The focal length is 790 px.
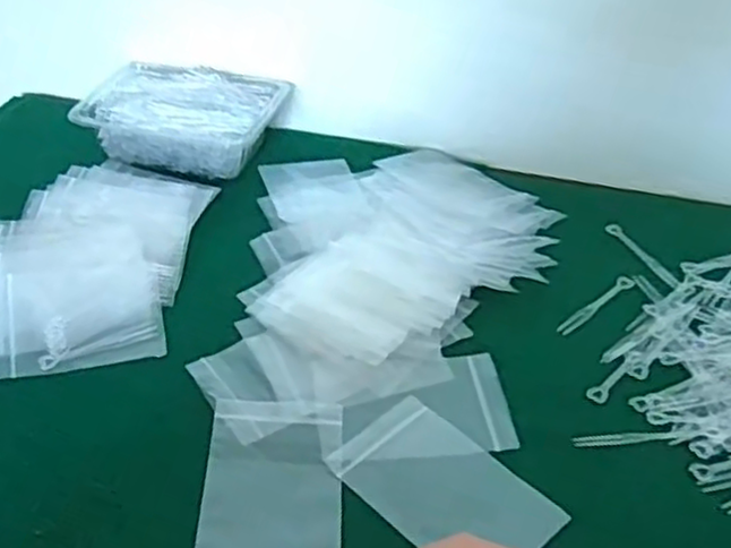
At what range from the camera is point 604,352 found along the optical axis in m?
0.57

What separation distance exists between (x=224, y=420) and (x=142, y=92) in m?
0.36

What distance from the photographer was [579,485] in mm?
483

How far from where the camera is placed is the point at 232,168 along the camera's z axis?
0.70 m

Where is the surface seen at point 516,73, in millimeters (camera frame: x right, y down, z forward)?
(166, -228, 967)

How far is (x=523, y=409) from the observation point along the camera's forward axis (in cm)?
52.4

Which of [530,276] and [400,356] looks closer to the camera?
[400,356]

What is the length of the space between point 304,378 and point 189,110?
11.83 inches

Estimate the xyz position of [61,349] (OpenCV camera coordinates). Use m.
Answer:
(-0.215, 0.053, 0.532)

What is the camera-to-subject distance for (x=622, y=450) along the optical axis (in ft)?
1.66

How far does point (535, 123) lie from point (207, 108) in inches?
16.97

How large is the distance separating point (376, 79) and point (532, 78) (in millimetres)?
191

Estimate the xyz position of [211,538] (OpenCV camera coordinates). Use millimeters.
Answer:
(-88, 150, 431)

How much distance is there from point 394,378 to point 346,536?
0.12m

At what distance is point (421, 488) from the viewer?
474mm

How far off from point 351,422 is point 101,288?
0.689 feet

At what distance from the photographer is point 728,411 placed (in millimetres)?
528

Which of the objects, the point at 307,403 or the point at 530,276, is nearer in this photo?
the point at 307,403

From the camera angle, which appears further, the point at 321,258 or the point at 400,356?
the point at 321,258

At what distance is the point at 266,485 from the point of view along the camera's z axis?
0.46m

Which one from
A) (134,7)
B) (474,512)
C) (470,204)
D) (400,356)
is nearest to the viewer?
(474,512)

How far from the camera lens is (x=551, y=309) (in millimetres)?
597

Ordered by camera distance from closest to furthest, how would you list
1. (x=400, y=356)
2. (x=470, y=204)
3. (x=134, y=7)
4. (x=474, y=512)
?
(x=474, y=512)
(x=400, y=356)
(x=470, y=204)
(x=134, y=7)
